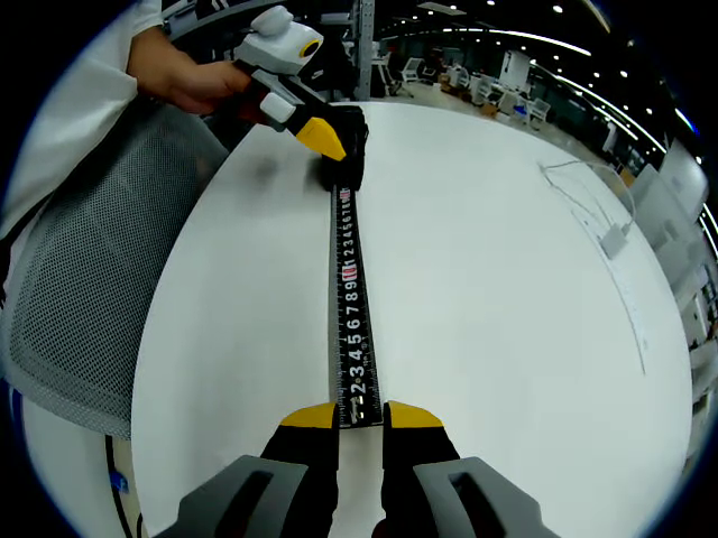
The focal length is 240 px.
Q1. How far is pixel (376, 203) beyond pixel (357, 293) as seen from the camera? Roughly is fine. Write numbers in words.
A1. Seven centimetres.

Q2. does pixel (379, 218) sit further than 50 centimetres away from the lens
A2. No.

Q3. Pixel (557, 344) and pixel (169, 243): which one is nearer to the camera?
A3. Pixel (557, 344).

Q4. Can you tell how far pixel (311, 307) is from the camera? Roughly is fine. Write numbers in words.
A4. Seventeen centimetres.

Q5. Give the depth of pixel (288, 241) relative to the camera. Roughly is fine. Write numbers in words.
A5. Twenty centimetres.

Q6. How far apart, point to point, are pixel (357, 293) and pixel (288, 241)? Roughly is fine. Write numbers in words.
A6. Eight centimetres.

